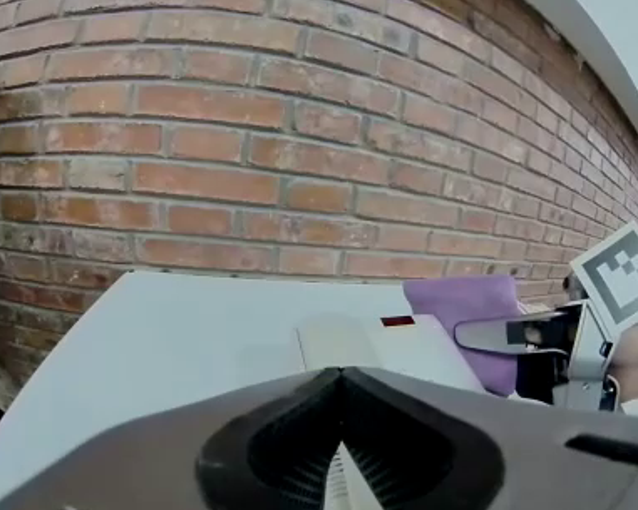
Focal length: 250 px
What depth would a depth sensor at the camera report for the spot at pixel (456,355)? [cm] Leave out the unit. 21.8
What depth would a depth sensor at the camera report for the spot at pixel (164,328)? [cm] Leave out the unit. 27.8
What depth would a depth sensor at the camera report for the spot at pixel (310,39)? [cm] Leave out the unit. 31.6
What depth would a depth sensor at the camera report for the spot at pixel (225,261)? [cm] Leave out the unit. 41.8
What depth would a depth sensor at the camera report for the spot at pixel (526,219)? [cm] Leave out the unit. 53.9
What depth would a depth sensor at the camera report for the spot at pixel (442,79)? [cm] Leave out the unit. 37.3
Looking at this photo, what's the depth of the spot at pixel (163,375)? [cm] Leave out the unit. 21.7
